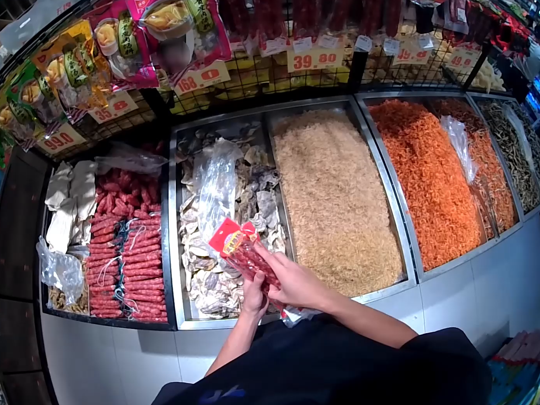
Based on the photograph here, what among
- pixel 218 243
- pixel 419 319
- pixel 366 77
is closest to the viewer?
pixel 218 243

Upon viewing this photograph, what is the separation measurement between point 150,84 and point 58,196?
91.4cm

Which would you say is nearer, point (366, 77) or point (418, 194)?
point (418, 194)

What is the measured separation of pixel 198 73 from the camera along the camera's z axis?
0.731m

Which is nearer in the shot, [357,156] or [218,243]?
[218,243]

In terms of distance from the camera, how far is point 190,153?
0.830m

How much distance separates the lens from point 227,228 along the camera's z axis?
514mm

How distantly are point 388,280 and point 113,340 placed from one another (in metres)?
2.187

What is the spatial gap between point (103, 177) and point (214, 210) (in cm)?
62.3

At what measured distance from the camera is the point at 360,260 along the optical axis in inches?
25.97

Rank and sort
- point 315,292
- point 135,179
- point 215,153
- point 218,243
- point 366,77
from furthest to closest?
point 366,77 > point 135,179 > point 215,153 > point 218,243 > point 315,292

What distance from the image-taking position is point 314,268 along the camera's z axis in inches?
28.32

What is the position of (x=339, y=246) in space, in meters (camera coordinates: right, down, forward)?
(0.207, 0.129, 0.675)

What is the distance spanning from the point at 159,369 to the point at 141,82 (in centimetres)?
196.4

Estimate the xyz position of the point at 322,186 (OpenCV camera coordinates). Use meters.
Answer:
(0.162, -0.049, 0.725)

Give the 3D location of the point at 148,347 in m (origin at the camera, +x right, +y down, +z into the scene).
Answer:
(-0.926, 1.174, 1.458)

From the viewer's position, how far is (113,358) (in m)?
1.520

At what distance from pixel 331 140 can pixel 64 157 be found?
1337 millimetres

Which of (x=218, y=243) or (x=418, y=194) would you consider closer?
(x=218, y=243)

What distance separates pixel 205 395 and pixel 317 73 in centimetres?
110.5

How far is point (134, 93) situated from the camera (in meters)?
0.797

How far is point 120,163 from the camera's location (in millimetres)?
821

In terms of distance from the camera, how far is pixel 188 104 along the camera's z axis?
2.950 ft
